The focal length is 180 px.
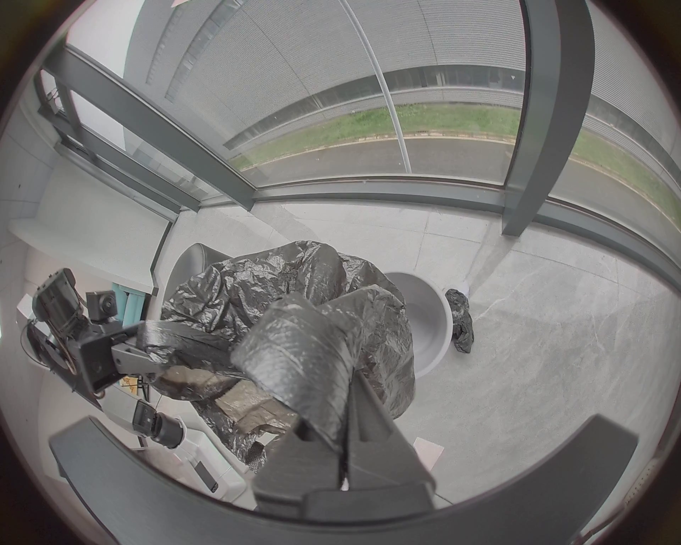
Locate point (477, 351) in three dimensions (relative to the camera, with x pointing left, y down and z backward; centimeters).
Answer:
(-39.5, 22.2, -42.7)

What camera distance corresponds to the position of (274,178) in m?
1.006

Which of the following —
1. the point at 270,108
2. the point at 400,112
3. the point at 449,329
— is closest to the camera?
the point at 449,329

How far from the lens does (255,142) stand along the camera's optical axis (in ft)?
2.302

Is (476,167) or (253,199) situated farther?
(253,199)

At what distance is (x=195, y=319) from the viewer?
14.7cm

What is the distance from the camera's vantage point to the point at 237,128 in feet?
2.061

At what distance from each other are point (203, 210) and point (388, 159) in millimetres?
2259

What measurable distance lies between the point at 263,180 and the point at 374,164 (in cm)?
76.7

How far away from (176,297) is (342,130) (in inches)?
26.34

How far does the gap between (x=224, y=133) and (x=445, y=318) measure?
3.714ft

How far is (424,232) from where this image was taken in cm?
60.1

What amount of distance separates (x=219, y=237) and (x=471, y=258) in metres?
1.680

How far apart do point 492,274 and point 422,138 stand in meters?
0.465

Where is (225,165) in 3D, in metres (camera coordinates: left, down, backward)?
(0.718, -0.683, -0.952)

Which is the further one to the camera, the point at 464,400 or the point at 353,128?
the point at 353,128

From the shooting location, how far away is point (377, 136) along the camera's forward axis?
516 mm

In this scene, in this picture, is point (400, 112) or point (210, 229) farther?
point (210, 229)

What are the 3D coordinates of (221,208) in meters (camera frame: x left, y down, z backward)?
(1.127, -0.627, -1.541)

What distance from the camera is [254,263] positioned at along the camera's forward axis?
18.0 centimetres

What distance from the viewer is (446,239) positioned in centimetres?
55.8

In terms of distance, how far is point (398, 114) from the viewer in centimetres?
40.7

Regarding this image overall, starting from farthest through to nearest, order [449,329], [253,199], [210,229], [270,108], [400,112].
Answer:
1. [210,229]
2. [253,199]
3. [270,108]
4. [400,112]
5. [449,329]
